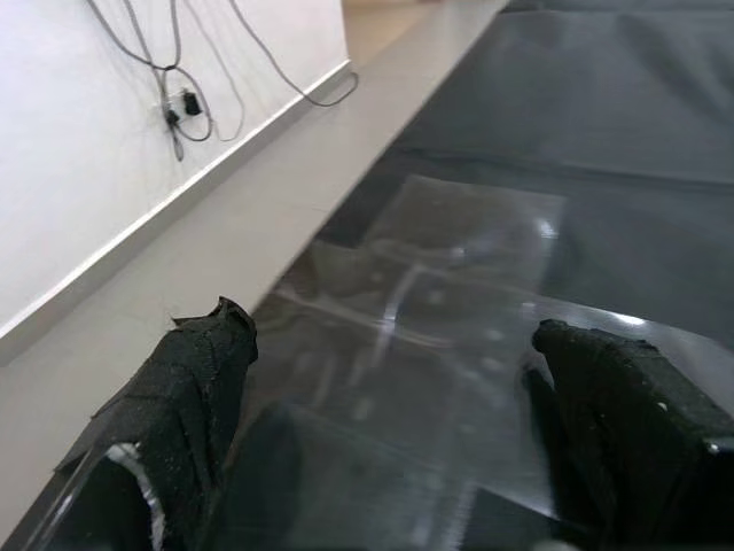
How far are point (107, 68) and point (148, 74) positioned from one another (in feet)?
0.327

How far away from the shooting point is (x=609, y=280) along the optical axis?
0.125 meters

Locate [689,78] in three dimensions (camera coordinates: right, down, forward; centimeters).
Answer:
(14.2, -8.9, 20.8)

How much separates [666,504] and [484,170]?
5.38 inches

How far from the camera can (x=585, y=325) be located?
4.52 inches

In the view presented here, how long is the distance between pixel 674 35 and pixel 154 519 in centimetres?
31.0

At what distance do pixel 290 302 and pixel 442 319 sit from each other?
4.5 cm

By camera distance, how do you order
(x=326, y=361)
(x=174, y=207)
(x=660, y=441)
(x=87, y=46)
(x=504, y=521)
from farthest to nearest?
(x=174, y=207), (x=87, y=46), (x=326, y=361), (x=504, y=521), (x=660, y=441)

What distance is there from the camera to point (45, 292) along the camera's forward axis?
99.4 cm

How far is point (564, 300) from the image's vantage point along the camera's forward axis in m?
0.123

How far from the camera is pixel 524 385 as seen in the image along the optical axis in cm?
10.8

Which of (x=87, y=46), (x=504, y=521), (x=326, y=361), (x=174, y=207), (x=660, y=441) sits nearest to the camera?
(x=660, y=441)

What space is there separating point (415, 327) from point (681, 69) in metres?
0.195

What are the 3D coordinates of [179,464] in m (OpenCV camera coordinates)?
(-0.029, 0.027, 0.067)

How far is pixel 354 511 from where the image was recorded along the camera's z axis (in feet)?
0.299

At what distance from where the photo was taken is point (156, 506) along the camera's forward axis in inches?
2.46

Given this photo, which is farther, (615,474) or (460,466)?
(460,466)

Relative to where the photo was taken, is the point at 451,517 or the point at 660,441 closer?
the point at 660,441

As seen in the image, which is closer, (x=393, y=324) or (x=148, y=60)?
(x=393, y=324)

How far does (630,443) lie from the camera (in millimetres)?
71

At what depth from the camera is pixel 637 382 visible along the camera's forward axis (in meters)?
0.070

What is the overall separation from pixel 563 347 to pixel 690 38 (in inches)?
9.46

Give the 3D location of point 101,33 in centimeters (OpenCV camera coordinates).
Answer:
(-56.6, -50.1, 94.8)
